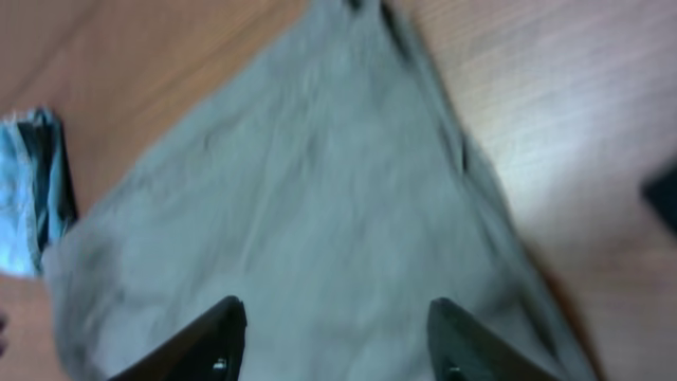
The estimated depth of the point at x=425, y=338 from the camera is 20.8 centimeters.
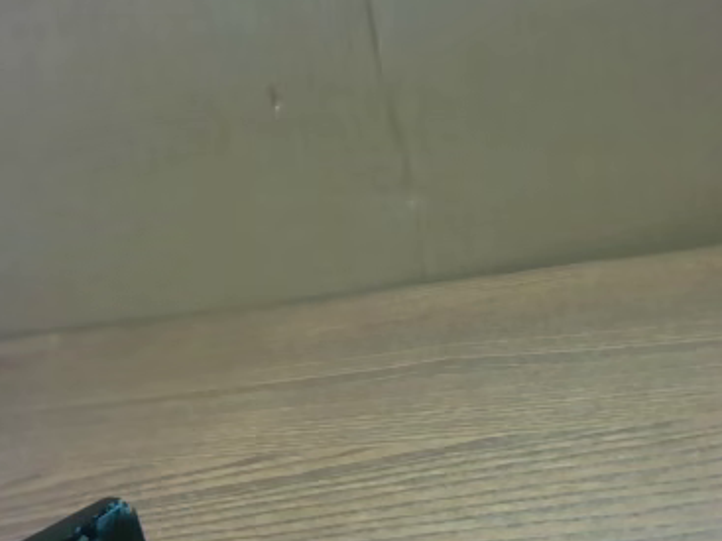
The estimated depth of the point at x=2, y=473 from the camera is 51.6 centimeters.
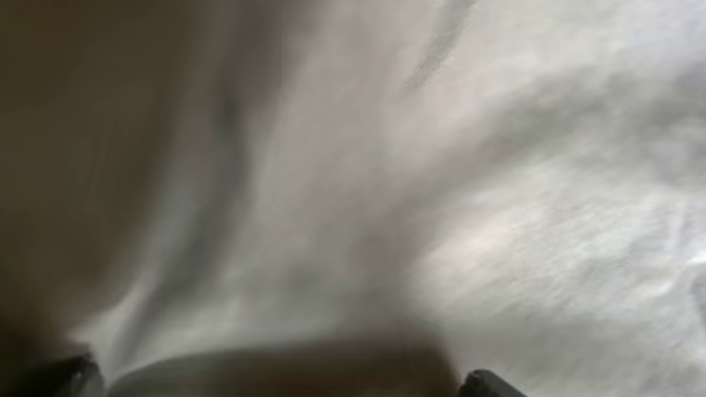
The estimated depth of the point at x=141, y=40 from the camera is 8.2 centimeters.
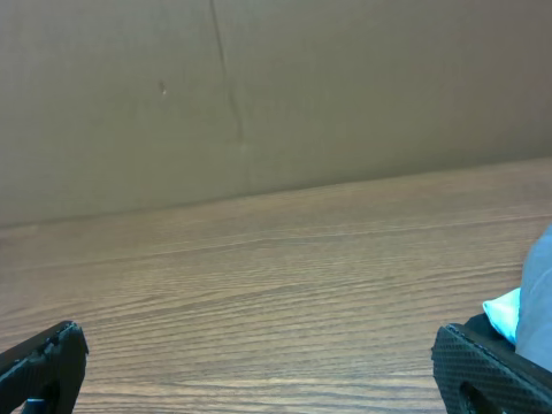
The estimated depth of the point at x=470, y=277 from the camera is 37.5 centimeters.
